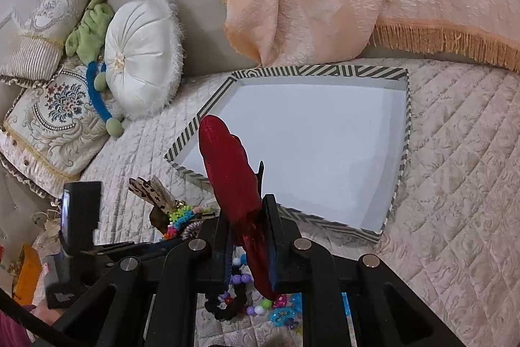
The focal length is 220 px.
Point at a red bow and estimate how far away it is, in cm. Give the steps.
Pixel: (233, 179)
Opposite edges: (224, 214), (260, 200)
Size in pixels = √((260 − 224)² + (214 − 200)²) = 39 px
Physical size ≈ 1.8 cm
Distance = focal length × physical size / size in pixels = 220 × 1.8 / 39 = 10.2 cm
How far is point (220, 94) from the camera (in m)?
0.426
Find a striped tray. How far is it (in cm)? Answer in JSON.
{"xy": [325, 148], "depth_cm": 26.1}
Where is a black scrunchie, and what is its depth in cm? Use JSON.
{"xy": [237, 306], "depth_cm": 16.4}
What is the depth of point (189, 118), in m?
0.491
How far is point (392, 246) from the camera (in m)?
0.154
